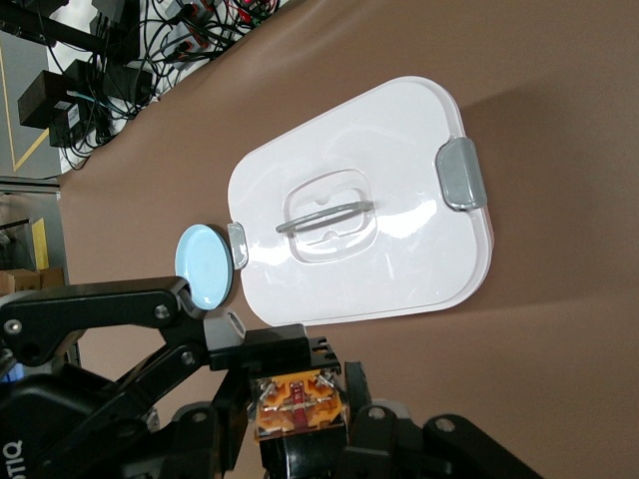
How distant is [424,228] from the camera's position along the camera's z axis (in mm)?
374

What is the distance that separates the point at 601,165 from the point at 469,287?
8.46 inches

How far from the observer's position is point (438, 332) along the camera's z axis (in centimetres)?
52.6

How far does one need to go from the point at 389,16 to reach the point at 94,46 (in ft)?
2.70

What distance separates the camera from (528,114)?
451 millimetres

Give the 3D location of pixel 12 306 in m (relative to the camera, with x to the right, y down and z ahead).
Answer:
(-0.096, 0.020, 0.119)

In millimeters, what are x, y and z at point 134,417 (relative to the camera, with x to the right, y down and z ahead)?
(-61, 57, 124)

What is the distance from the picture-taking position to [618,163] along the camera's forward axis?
0.40m

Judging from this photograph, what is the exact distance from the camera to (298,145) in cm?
46.4

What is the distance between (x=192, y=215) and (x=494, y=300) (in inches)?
24.71

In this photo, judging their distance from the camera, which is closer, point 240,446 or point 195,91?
point 240,446

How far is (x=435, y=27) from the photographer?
512 mm

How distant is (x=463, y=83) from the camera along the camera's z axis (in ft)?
1.62

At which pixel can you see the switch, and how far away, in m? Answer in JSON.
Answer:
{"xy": [297, 407], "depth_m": 0.133}

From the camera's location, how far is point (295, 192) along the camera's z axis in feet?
1.55

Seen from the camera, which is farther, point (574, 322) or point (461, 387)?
point (461, 387)

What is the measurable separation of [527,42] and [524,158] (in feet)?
0.44

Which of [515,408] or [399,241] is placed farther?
[515,408]
